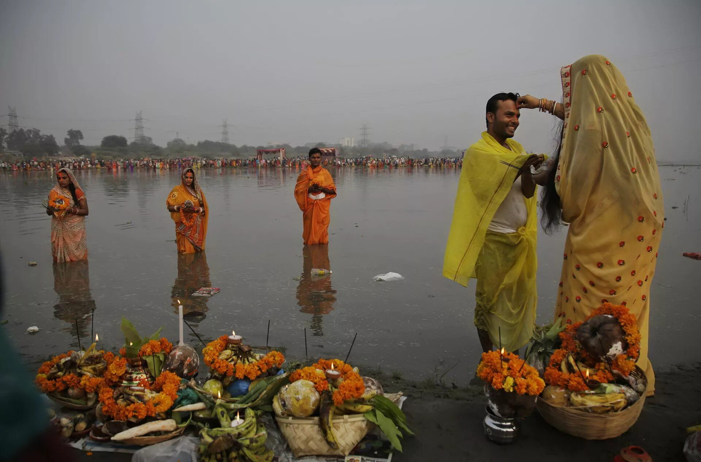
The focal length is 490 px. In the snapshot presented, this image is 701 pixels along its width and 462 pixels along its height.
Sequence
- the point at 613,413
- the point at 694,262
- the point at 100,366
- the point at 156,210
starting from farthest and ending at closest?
the point at 156,210 > the point at 694,262 > the point at 100,366 > the point at 613,413

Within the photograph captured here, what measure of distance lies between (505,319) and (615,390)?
1.38m

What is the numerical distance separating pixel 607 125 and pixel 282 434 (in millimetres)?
2867

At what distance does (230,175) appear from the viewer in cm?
4147

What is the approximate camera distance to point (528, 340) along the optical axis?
4152 mm

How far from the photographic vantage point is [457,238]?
13.4 ft

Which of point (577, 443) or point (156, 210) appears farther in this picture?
point (156, 210)

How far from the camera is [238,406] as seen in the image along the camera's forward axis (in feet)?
9.11

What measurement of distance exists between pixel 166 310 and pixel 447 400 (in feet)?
12.3

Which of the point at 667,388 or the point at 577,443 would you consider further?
the point at 667,388

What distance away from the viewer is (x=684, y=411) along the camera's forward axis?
10.7ft

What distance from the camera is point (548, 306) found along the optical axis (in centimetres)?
582

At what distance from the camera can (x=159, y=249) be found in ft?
31.1

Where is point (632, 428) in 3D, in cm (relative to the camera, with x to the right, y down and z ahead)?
(169, 119, 295)

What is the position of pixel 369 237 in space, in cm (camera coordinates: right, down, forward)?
(42, 14, 1078)

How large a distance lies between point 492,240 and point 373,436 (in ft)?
6.61

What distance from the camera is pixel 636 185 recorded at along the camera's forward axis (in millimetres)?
3232

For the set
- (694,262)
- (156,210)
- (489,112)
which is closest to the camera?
(489,112)

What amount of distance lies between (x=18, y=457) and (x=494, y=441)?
8.01ft

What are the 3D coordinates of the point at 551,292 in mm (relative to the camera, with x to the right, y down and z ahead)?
(2610, 803, 6379)

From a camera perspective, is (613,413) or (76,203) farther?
(76,203)

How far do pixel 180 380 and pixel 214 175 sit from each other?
39350mm

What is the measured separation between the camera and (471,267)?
4.02 meters
